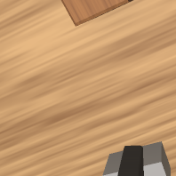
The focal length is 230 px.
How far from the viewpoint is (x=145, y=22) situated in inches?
5.52

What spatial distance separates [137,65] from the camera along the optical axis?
0.503 ft

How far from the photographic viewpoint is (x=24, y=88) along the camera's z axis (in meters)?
0.19

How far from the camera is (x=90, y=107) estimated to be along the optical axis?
177 mm

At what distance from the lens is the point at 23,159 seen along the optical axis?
21.4cm
